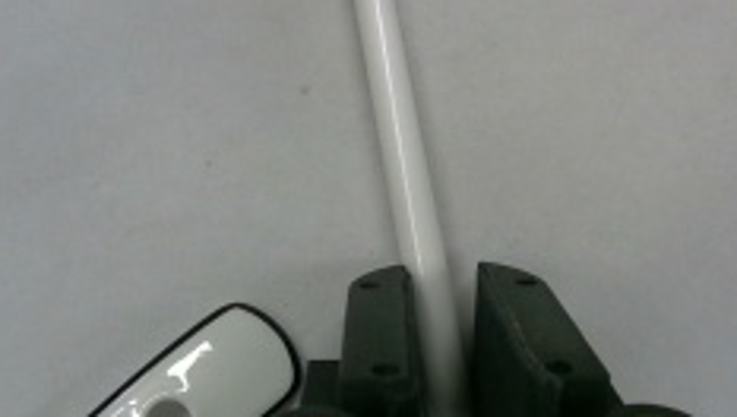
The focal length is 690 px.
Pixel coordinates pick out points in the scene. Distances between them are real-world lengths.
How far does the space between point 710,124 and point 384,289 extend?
0.063 meters

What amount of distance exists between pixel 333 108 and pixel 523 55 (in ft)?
0.104

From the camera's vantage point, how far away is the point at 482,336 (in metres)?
0.087

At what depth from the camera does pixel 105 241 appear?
0.354 feet

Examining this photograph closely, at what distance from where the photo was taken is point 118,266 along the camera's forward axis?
0.353 feet

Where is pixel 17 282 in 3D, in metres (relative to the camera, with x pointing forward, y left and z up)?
(0.107, 0.054, -0.012)

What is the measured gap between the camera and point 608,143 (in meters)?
0.112

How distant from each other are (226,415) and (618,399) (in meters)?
0.056

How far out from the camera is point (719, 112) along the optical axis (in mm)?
113

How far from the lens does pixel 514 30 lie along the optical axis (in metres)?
0.113

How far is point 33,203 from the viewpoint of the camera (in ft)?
0.354

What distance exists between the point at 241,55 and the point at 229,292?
0.123ft

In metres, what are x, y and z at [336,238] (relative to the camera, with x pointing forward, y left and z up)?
(0.109, 0.005, -0.005)

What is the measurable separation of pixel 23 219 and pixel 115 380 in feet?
0.094

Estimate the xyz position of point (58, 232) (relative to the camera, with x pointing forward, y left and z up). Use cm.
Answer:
(10.8, 4.8, -0.4)

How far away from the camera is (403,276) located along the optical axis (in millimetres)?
99

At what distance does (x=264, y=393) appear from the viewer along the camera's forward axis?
0.338 ft

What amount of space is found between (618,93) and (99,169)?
8.4 centimetres
